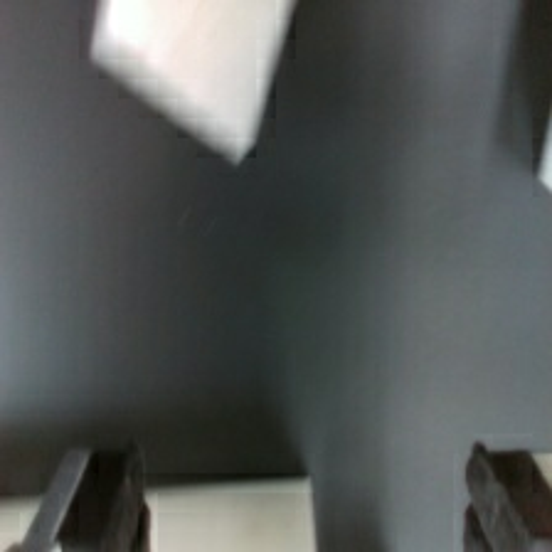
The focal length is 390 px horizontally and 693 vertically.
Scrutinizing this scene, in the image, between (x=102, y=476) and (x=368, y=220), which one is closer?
(x=102, y=476)

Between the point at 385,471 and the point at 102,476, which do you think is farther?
the point at 385,471

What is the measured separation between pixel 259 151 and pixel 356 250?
3.6 cm

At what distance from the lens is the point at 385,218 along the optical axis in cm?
12.1

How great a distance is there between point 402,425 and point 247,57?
0.104 metres

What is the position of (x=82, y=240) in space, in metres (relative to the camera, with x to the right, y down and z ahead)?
(-0.059, -0.005, 0.116)

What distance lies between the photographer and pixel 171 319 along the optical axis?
0.126m

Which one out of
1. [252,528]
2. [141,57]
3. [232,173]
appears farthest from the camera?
[252,528]

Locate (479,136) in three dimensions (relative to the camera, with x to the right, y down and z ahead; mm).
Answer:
(59, -23, 116)

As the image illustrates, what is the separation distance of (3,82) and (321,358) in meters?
0.103

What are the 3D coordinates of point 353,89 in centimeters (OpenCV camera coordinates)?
(2.1, -2.9, 11.0)

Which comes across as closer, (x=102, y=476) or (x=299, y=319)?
(x=102, y=476)

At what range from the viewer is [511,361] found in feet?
0.462

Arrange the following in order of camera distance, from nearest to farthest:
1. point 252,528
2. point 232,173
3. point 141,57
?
point 141,57
point 232,173
point 252,528

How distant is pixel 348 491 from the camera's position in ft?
0.499

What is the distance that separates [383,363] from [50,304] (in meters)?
0.109

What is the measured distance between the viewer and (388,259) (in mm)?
126

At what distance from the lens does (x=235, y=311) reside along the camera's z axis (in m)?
0.127

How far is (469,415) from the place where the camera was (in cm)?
14.6

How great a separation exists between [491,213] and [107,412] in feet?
0.433

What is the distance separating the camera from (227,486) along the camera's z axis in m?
0.148

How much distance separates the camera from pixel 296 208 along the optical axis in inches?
4.66

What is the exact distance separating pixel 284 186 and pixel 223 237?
0.021m
